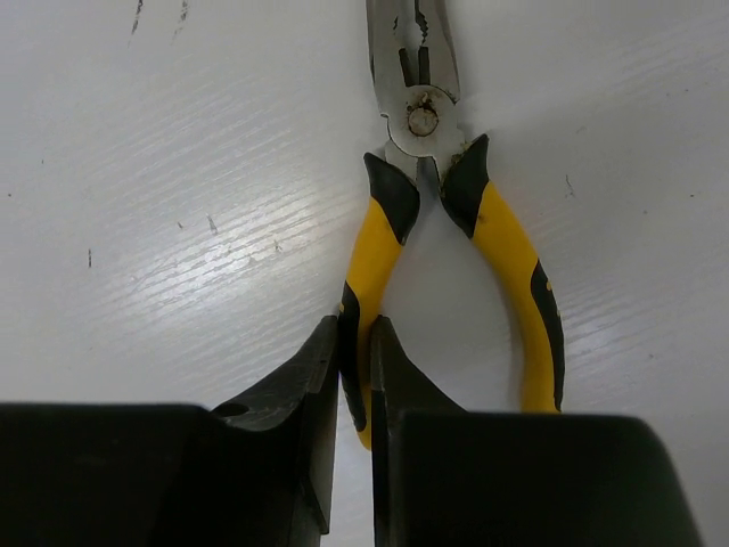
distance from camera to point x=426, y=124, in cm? 12.4 cm
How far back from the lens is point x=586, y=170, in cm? 13.4 cm
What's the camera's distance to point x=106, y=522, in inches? 1.1 in
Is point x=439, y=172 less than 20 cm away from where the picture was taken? yes
